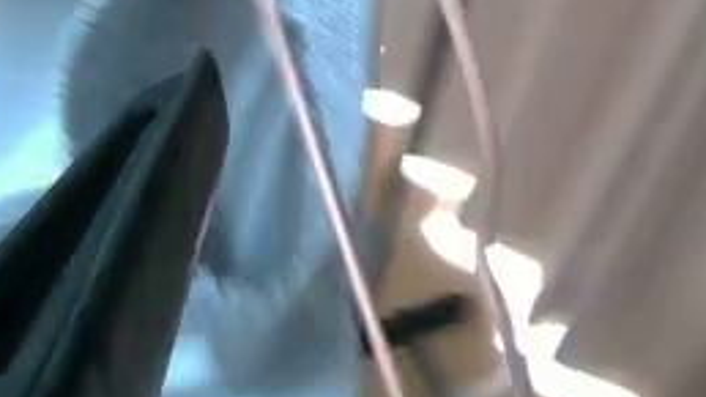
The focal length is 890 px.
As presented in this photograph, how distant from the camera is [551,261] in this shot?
1253 millimetres

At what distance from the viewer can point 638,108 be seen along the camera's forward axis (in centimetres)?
101.8

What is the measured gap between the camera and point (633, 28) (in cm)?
98.9

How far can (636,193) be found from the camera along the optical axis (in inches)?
42.07

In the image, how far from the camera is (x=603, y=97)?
1065 mm

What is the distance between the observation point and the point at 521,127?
1.229 m

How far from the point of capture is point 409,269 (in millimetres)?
1353

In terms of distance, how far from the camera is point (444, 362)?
125.8 cm
